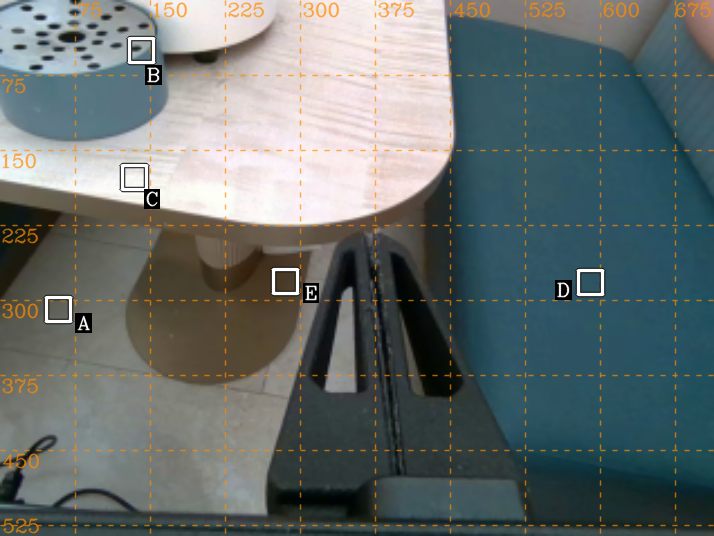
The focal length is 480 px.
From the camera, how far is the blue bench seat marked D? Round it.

roughly 76 cm

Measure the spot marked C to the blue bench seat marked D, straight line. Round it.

roughly 68 cm

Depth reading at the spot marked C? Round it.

roughly 31 cm

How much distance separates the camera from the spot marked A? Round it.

roughly 102 cm

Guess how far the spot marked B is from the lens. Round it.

roughly 32 cm

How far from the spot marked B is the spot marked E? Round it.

roughly 87 cm

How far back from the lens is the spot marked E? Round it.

roughly 118 cm

